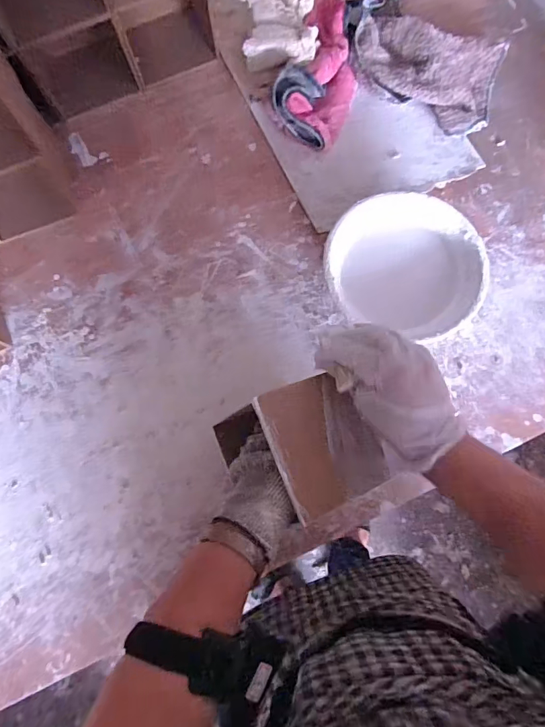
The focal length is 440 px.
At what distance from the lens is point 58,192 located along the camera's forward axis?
0.54m

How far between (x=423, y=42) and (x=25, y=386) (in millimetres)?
646

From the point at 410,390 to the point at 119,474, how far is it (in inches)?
12.85

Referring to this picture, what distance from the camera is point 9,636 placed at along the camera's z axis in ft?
1.52

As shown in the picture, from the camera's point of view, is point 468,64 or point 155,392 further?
point 468,64

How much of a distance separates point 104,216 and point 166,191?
0.277 ft

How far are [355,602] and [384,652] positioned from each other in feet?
0.41

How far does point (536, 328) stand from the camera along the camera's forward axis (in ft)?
1.71

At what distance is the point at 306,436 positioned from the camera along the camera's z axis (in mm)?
368

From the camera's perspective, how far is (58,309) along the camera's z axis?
534 mm

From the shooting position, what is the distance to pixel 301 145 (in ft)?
1.83

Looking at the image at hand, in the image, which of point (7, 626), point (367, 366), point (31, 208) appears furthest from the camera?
point (31, 208)

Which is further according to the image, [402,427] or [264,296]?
[264,296]

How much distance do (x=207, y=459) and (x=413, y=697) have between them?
28.4cm

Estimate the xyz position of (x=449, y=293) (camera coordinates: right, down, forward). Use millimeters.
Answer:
(205, -81, 507)

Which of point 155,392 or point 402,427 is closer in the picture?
point 402,427

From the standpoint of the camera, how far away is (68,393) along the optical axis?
1.666 feet

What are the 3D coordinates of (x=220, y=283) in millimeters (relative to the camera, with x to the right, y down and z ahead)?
(-62, -96, 529)

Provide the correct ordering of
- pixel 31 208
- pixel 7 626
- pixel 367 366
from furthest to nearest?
pixel 31 208
pixel 7 626
pixel 367 366

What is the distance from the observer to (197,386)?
0.50m

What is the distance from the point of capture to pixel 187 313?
520 millimetres

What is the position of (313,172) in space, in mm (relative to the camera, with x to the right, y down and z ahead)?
(52, -241, 553)

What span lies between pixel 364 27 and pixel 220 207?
300 millimetres
